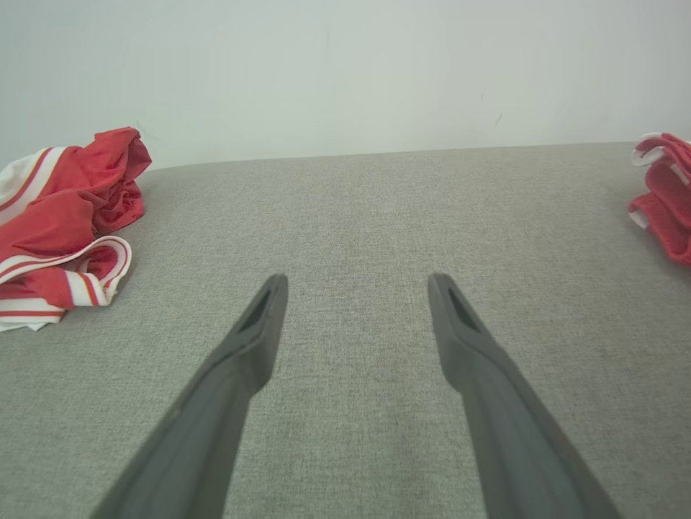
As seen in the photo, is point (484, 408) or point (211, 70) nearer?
point (484, 408)

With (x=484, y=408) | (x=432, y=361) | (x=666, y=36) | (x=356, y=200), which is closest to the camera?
(x=484, y=408)

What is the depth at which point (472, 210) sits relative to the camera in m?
0.291

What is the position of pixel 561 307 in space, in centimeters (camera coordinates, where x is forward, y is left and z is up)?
(20.5, -13.2, -2.9)

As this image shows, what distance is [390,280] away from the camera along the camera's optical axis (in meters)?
0.233

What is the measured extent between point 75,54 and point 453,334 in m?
0.702

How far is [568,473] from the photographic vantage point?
5.3 cm

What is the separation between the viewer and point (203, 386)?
68 mm

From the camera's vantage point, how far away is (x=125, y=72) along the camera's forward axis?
54.2 cm

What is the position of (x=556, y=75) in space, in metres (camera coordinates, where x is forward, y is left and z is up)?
(0.534, -0.329, 0.288)

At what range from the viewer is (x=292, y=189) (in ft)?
1.182

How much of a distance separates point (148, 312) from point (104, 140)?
0.213 m

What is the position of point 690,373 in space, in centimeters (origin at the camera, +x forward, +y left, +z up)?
(16.9, -18.2, -6.0)

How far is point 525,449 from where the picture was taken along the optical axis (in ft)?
0.192

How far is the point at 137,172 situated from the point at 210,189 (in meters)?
0.081

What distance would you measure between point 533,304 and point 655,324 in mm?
69

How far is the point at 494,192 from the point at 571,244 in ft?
0.291

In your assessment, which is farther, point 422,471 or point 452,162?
point 452,162

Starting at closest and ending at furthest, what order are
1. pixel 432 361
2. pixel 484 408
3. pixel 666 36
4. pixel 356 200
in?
pixel 484 408, pixel 432 361, pixel 356 200, pixel 666 36

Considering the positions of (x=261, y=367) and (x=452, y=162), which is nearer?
(x=261, y=367)

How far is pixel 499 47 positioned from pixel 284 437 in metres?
0.595

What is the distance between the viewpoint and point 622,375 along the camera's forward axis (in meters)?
0.172

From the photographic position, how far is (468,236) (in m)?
0.262
